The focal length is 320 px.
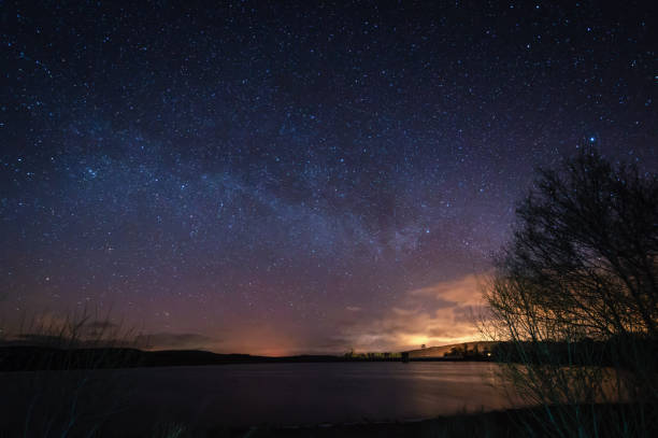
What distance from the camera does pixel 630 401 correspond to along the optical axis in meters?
4.13

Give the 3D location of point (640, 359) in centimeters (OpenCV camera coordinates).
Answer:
(433, 196, 450)

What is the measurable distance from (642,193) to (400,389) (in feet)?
154

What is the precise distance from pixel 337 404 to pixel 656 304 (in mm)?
31294

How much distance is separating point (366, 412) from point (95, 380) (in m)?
24.1

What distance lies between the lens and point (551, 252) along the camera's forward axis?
9.67 metres

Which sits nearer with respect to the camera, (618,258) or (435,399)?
(618,258)

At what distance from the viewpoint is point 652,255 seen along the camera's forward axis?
829cm

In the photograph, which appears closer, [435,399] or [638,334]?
[638,334]

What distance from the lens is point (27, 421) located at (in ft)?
13.9

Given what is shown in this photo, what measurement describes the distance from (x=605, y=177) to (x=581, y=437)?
8853 millimetres

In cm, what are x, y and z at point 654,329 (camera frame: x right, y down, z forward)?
(501, 171, 498)

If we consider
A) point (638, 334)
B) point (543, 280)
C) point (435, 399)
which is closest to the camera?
point (638, 334)

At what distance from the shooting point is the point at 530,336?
559 centimetres

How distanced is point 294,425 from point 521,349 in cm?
1359

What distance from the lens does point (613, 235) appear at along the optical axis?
8680mm

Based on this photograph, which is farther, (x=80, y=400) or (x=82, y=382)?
(x=80, y=400)

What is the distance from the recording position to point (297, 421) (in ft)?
71.4

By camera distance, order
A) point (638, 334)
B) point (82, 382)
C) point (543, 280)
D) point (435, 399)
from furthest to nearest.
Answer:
1. point (435, 399)
2. point (543, 280)
3. point (82, 382)
4. point (638, 334)

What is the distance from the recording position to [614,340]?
4.78 metres

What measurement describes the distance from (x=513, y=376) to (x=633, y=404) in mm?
1820

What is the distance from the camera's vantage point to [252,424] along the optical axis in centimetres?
1919

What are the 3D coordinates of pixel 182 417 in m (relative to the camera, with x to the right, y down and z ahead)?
(-11.76, 15.85, 25.91)
